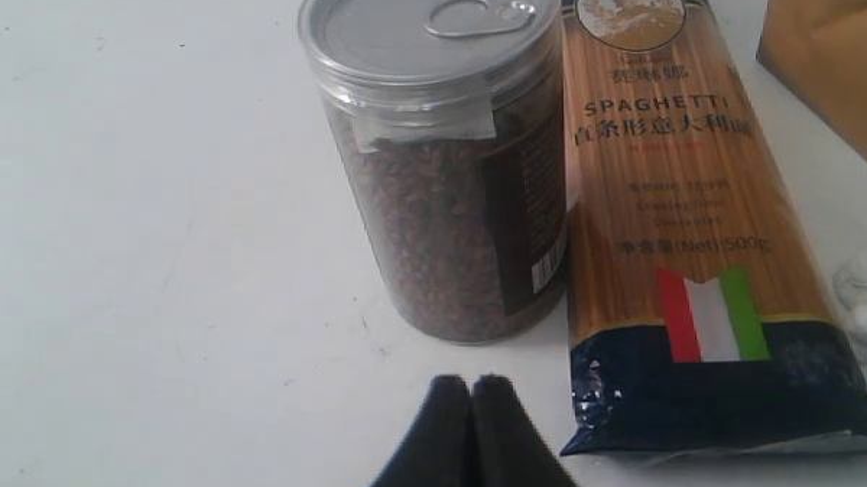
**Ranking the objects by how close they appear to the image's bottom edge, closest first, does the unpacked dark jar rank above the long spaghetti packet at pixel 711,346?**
no

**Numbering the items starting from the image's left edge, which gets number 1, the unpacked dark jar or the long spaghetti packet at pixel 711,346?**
the unpacked dark jar

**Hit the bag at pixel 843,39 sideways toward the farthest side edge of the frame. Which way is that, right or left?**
left

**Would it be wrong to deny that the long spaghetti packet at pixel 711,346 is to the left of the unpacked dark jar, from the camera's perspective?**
no

